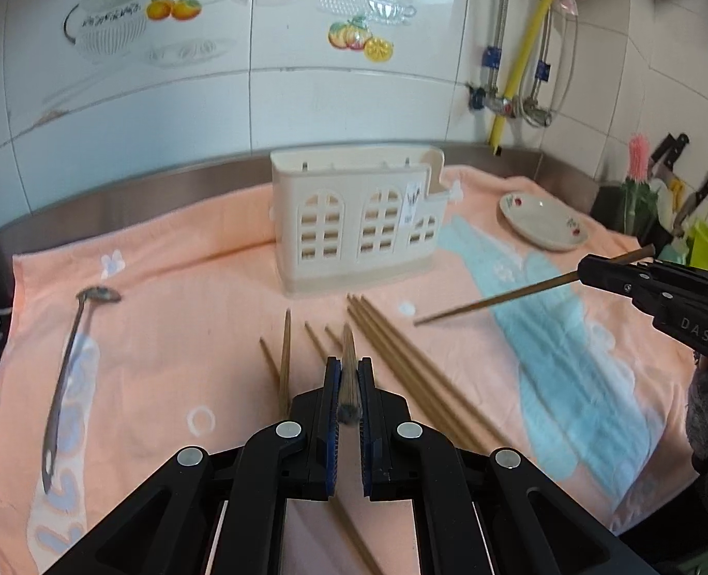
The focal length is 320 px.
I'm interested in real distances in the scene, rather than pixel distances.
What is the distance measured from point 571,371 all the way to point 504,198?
0.371 m

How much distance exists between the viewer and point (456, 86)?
1.433 ft

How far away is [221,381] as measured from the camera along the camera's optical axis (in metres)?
0.251

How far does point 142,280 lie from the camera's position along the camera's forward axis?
0.322 metres

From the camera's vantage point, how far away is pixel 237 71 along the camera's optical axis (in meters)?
0.295

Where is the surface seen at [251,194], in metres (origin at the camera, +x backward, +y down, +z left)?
(-0.372, -0.117, 0.129)

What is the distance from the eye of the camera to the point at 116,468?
0.166 m

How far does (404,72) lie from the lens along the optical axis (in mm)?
387

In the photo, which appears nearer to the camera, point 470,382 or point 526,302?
point 470,382

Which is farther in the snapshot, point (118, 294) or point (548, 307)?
point (548, 307)

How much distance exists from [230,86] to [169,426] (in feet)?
1.200

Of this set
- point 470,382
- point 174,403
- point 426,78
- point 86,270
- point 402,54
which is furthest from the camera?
point 426,78

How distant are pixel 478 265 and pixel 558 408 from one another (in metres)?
0.229

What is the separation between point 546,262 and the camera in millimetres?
445

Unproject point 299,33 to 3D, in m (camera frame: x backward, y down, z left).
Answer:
(-0.294, -0.311, 0.066)

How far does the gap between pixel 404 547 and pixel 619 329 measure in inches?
15.79

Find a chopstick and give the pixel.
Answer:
[348,361]

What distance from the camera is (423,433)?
0.244 feet
